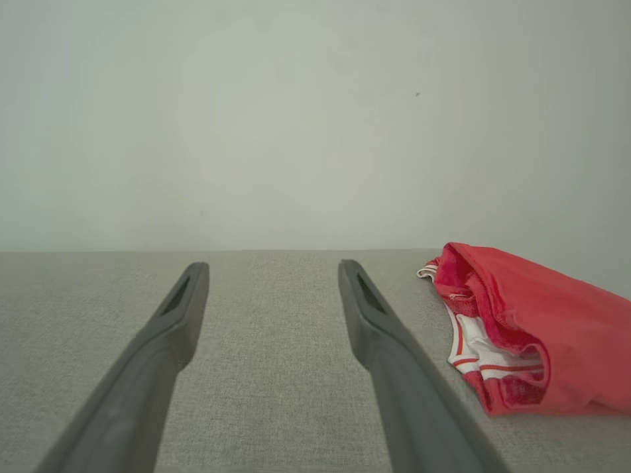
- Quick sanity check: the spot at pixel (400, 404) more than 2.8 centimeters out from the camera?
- yes
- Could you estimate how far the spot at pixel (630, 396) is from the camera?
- The camera is separated from the spot at pixel (630, 396) by 22.3 centimeters.
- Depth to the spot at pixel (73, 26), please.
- The camera sees the spot at pixel (73, 26) at a depth of 49.4 centimeters.
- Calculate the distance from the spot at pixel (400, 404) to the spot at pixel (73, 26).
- In the real scene, the spot at pixel (400, 404) and the spot at pixel (73, 26) are separated by 69.9 centimeters, point to point.
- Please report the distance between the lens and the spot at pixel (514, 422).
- Seen from the camera, the spot at pixel (514, 422) lies at a depth of 22.4 centimeters.
